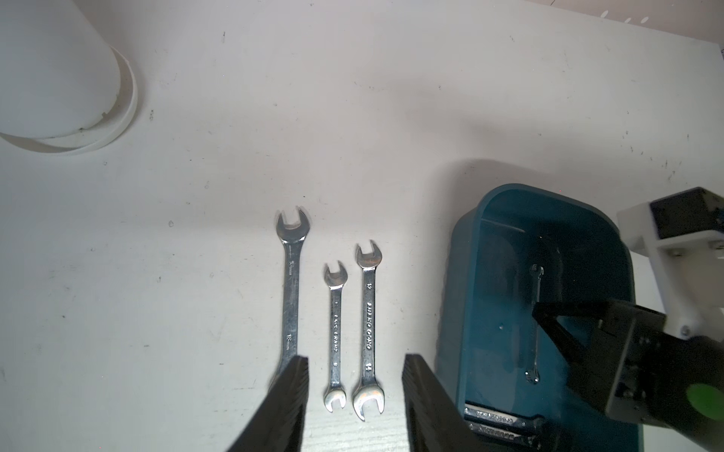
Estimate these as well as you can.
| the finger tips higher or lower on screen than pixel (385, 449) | Higher |
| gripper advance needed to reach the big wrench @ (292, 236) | 16.0 cm |
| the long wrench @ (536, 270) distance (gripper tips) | 28.3 cm |
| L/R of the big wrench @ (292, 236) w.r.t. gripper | Left |
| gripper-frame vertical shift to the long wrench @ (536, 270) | Down by 9.0 cm |
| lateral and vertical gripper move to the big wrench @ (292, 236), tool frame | Left by 6.6 cm; down by 4.0 cm |
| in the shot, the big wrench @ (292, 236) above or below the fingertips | Above |
